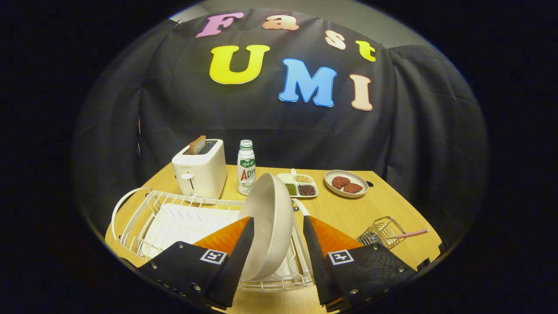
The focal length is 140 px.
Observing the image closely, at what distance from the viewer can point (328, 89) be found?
693mm

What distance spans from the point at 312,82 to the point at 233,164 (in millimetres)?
685

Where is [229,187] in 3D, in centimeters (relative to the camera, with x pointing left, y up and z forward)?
(18.2, -9.7, 46.3)

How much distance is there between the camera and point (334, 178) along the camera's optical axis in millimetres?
566

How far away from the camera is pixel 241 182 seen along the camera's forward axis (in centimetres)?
41.2

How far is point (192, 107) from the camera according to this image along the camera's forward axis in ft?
1.880

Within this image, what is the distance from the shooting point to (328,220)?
0.366 m

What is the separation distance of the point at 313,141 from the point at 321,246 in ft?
2.465

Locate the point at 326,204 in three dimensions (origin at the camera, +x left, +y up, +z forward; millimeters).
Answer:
(-142, -157, 433)

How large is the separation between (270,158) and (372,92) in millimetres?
870

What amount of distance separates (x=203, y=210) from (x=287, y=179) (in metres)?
0.336

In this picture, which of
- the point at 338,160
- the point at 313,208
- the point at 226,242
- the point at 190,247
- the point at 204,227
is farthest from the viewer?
the point at 338,160

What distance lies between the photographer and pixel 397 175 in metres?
0.779

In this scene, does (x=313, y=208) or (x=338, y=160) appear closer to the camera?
(x=313, y=208)

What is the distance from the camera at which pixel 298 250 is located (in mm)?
245

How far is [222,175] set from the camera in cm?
45.2

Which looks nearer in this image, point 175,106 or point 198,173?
point 198,173
